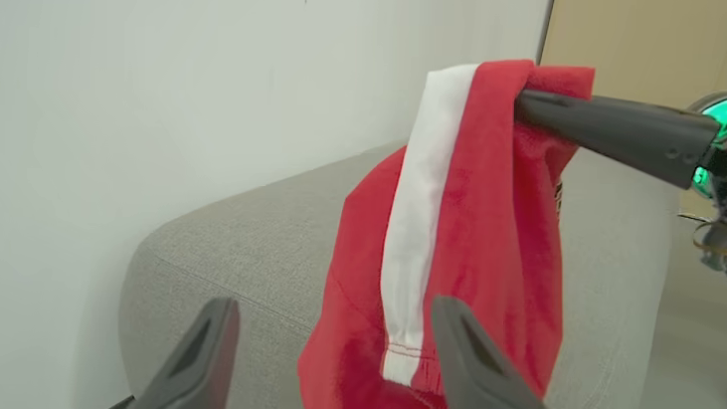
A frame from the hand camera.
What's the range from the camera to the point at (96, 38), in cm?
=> 50 cm from the camera.
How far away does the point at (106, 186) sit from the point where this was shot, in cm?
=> I'd say 55 cm.
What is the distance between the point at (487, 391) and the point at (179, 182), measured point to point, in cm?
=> I'd say 62 cm.
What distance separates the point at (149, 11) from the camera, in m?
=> I'd estimate 0.54 m.
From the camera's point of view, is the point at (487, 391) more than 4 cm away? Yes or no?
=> Yes
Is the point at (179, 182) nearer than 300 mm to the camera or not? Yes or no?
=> No
